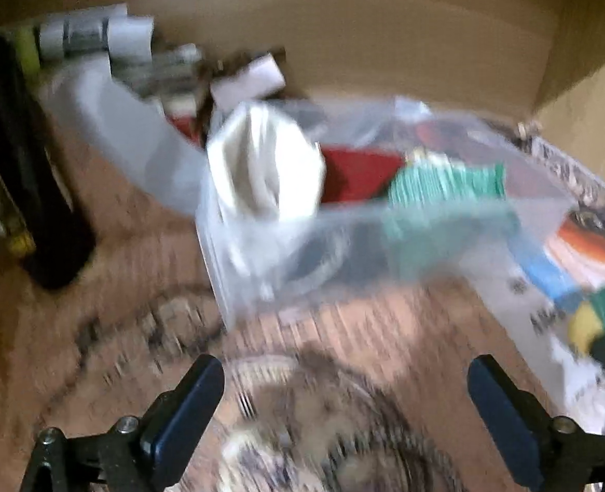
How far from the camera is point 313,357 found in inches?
6.73

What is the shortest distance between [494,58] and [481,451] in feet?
1.651

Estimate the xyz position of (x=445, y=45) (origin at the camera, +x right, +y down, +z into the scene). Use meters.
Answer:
(0.187, -0.286, 0.348)

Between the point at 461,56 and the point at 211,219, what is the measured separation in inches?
17.07

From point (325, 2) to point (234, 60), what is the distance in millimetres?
137

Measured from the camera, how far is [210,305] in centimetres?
19.9

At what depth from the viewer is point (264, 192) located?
0.191 meters

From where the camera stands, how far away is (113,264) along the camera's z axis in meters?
0.223

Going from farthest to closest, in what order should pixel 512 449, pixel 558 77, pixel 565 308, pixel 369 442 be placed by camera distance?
pixel 558 77
pixel 565 308
pixel 369 442
pixel 512 449

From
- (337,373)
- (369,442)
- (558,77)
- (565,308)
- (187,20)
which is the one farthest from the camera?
(558,77)

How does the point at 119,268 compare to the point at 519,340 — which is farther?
the point at 119,268

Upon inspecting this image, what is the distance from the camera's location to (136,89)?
0.750 ft

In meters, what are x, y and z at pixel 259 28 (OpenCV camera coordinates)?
(-0.060, -0.259, 0.315)

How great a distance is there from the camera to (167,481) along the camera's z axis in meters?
0.060

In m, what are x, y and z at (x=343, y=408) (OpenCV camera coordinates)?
(0.019, 0.082, 0.145)

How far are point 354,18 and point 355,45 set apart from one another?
3.7 cm

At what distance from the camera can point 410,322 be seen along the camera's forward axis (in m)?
0.187

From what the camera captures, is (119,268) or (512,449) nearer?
(512,449)

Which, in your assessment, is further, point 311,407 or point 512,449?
point 311,407

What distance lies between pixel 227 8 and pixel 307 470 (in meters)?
0.427

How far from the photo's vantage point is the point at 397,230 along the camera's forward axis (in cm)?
15.8

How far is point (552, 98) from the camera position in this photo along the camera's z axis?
0.363 m

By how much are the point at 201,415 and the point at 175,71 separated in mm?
267
